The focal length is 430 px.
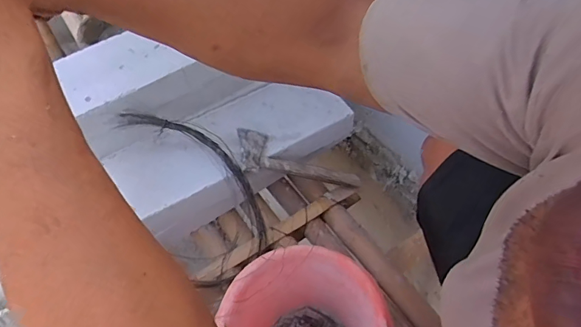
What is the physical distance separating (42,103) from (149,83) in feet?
2.454

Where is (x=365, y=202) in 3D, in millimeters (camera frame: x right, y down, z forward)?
(242, 126, 1397)

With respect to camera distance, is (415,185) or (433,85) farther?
(415,185)

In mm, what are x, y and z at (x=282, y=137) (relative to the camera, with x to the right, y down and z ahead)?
(-18, -61, 1023)

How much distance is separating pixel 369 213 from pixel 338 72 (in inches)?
42.74

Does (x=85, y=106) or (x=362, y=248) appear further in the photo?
(x=362, y=248)

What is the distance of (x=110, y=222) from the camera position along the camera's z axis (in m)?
0.229

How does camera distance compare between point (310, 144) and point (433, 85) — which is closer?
point (433, 85)

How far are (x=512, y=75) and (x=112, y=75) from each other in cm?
87.8

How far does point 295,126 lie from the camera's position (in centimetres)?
105.6

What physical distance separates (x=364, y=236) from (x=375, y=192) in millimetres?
351

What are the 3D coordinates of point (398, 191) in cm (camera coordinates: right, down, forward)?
(31.7, 8.1, 127.0)

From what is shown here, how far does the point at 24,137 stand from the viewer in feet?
0.667

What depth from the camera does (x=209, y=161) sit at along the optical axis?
38.98 inches

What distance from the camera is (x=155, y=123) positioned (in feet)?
3.107

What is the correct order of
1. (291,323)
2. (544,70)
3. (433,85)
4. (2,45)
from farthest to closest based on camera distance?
(291,323) → (433,85) → (544,70) → (2,45)

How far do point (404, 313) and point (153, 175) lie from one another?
24.84 inches

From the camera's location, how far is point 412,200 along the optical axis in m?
1.250

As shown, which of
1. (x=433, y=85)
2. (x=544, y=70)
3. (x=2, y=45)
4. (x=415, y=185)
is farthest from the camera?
(x=415, y=185)

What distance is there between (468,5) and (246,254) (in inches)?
32.29

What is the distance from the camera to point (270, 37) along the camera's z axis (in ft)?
1.163

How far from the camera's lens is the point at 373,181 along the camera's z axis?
1362 millimetres

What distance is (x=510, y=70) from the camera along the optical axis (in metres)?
0.256
